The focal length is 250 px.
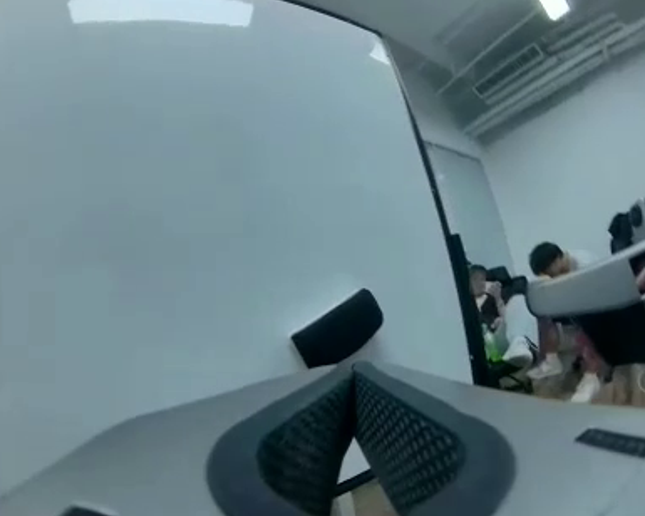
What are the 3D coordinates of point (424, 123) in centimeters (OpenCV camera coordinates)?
(106.8, -142.9, 231.8)

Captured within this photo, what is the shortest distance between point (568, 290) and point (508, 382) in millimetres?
1812

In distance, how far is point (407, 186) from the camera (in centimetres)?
40.9

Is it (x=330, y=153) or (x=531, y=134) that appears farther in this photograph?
(x=531, y=134)

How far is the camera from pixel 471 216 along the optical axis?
234.5 cm

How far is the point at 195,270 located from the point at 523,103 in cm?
348.0

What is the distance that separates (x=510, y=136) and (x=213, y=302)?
3.64 m

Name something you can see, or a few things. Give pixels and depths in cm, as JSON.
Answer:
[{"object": "eraser", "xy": [337, 329], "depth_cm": 28.4}]

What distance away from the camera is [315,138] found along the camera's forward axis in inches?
13.69

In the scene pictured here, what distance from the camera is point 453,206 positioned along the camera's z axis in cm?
222.4

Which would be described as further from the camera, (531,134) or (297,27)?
(531,134)

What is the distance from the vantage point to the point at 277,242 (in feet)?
0.97

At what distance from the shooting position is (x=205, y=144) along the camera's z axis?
0.28m

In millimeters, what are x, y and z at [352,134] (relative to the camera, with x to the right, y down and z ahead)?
(47, -200, 379)

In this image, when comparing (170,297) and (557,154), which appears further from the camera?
(557,154)

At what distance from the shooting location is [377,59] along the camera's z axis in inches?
18.23

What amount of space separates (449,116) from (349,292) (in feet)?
10.90

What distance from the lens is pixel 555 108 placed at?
1.91m
